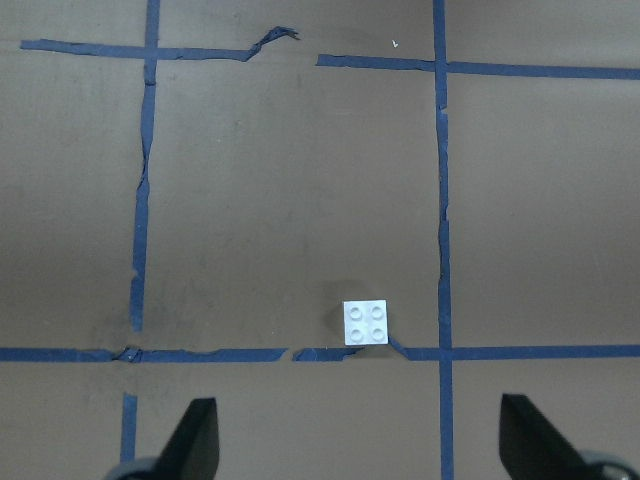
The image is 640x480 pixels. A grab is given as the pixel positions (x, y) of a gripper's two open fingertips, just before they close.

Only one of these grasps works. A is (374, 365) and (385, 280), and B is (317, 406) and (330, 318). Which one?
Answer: A

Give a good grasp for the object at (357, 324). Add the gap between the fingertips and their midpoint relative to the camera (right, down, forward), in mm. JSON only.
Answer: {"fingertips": [[328, 322], [396, 320]], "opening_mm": 53, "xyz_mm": [28, 65, 356]}

